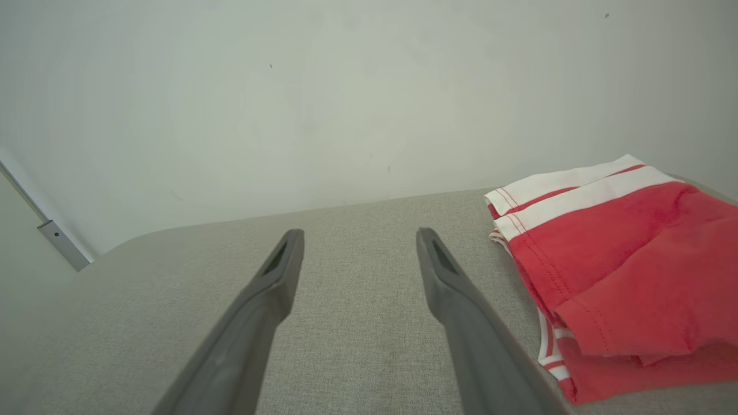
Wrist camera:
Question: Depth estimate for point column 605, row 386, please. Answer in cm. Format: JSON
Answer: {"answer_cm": 15.9}

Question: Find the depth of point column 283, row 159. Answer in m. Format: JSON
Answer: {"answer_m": 0.613}

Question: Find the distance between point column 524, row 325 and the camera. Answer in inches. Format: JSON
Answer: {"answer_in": 8.5}

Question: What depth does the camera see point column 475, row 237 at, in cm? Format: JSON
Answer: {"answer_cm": 31.3}

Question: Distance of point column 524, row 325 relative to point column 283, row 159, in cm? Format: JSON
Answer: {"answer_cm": 53.5}

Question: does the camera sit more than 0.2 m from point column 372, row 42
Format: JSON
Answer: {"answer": true}

